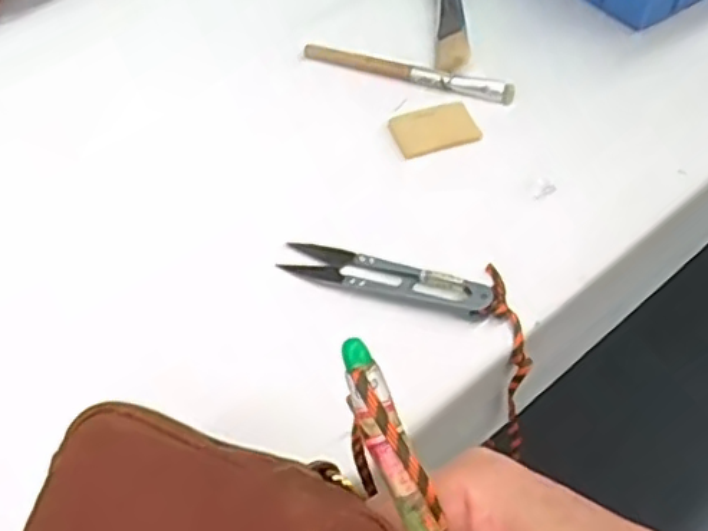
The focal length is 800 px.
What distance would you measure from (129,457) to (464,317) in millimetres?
179

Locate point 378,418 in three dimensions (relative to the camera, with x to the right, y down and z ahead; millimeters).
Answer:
(8, 48, 251)

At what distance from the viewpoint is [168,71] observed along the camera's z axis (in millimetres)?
560

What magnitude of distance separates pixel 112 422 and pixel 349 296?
15.6cm

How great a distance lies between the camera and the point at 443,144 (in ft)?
1.475

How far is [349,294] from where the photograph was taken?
1.244 feet

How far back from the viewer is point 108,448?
239 millimetres

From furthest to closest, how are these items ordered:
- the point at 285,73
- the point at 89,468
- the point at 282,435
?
the point at 285,73 > the point at 282,435 > the point at 89,468

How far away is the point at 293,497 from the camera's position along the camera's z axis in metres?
0.247

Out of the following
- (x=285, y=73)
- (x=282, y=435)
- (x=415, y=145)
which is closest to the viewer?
(x=282, y=435)

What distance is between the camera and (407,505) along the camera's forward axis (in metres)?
0.252

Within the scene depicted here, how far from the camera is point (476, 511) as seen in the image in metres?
0.254

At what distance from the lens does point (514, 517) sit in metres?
0.248

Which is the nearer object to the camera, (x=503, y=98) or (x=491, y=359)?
(x=491, y=359)

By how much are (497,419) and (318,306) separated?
0.106 meters

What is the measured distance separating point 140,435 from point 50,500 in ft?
0.098

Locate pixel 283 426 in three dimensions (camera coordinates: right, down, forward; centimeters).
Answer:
(-3.3, 7.5, 37.2)

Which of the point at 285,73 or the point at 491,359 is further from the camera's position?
the point at 285,73

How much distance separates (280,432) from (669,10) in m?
0.367

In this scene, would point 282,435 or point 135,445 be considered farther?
point 282,435

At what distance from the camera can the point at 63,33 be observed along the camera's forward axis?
54.5 cm

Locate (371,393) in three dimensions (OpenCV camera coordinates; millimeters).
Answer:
(5, 40, 251)

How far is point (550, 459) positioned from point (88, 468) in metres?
1.300
